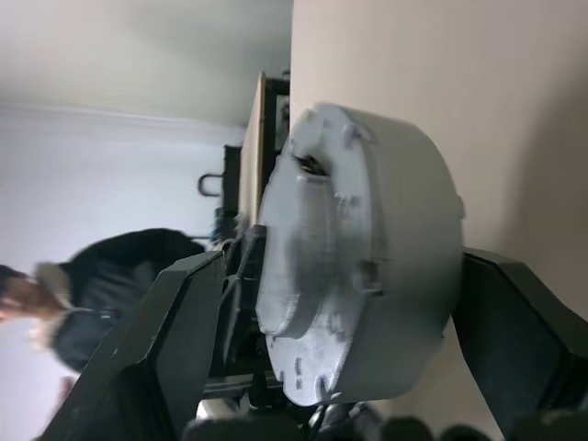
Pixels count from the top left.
- What's the distance to the surface at (433, 203) from the camera position? Give it in inches. Just the number.
= 3.1
- Please give distance of the lid at pixel (312, 266) from the surface at (361, 175). Give it in inches. Just the number.
= 1.0
- The surface at (333, 289) is how far from the camera? Give it in inches. Just the number.
= 3.5
- the surface at (302, 347) vs the surface at (361, 175), which is further away
= surface at (302, 347)
- Between the lid at pixel (312, 266) and the surface at (573, 102), which is further from where the shot was taken?
= surface at (573, 102)
- What's the z-distance of the surface at (537, 363) from the camera? Give it in inches. Just the number.
= 2.6
